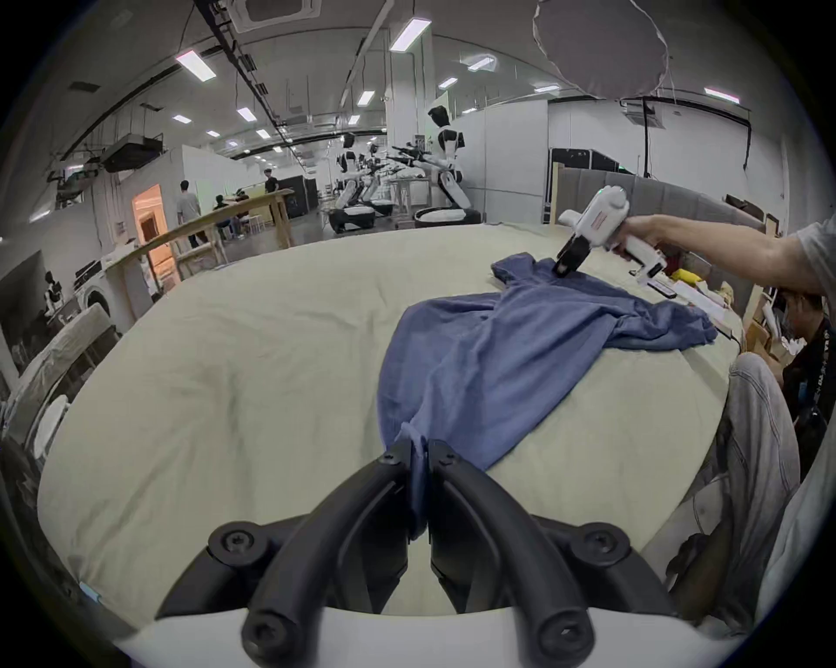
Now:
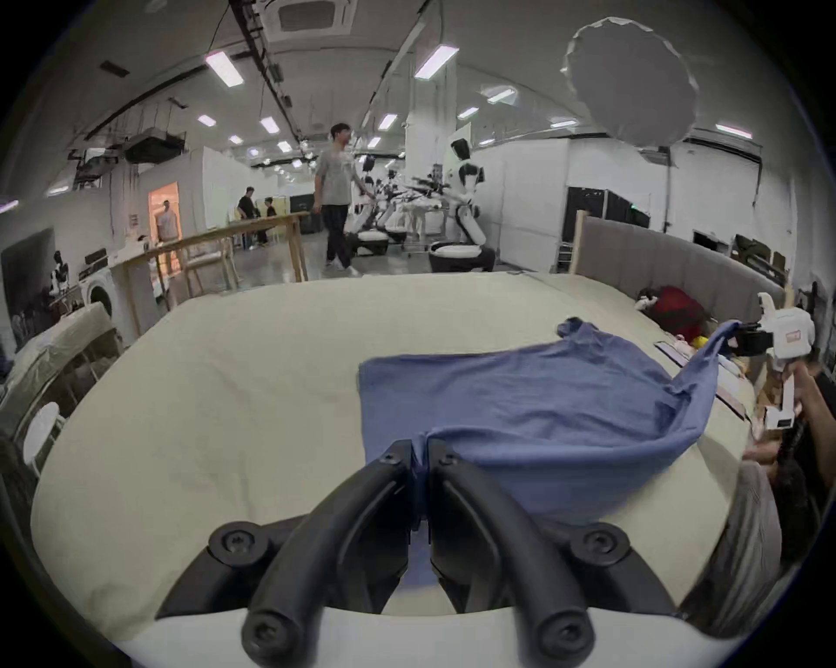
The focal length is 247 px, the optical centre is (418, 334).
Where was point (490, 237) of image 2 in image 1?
[475, 201]
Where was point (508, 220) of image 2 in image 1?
[492, 184]
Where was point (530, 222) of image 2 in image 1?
[515, 184]
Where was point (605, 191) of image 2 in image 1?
[590, 151]
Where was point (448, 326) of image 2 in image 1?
[424, 258]
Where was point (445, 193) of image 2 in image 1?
[426, 160]
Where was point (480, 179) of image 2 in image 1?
[460, 144]
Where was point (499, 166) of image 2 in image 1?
[480, 132]
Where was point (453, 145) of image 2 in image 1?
[431, 112]
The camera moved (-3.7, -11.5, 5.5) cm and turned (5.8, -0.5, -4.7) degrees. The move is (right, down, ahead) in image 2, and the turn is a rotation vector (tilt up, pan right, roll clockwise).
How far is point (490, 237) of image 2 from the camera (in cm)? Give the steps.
In image 1: (475, 201)
Lens distortion: too large to triangulate
Depth by eye ≈ 341.5 cm
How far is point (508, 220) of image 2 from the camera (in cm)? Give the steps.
In image 1: (492, 184)
Lens distortion: too large to triangulate
Depth by eye ≈ 300.1 cm
